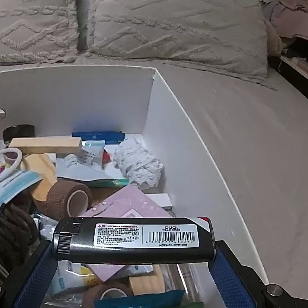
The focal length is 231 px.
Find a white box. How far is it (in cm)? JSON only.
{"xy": [72, 94], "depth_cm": 29.1}
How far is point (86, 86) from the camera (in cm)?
28.7
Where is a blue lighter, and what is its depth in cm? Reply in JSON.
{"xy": [97, 137], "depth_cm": 33.4}
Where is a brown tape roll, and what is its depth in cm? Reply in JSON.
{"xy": [67, 200], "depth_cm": 20.7}
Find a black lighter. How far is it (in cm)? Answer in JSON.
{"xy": [136, 240], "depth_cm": 10.5}
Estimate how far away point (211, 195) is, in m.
0.175
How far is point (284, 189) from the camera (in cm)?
34.9
